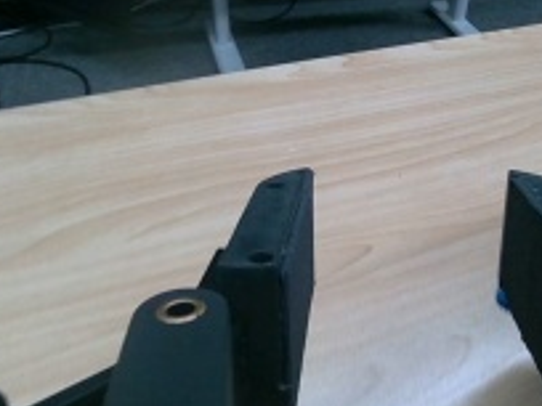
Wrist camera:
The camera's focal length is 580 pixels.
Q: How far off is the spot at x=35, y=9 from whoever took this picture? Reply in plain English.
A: Along the camera's viewing axis, the spot at x=35, y=9 is 1668 millimetres out.
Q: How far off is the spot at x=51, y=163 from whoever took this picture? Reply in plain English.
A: Along the camera's viewing axis, the spot at x=51, y=163 is 331 millimetres out.
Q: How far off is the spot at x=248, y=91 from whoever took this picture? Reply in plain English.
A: Along the camera's viewing axis, the spot at x=248, y=91 is 378 millimetres out.
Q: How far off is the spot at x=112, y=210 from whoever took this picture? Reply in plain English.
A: Along the camera's viewing axis, the spot at x=112, y=210 is 303 millimetres out.
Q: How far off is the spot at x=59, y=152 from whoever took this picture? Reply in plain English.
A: Along the camera's viewing axis, the spot at x=59, y=152 is 337 millimetres out.
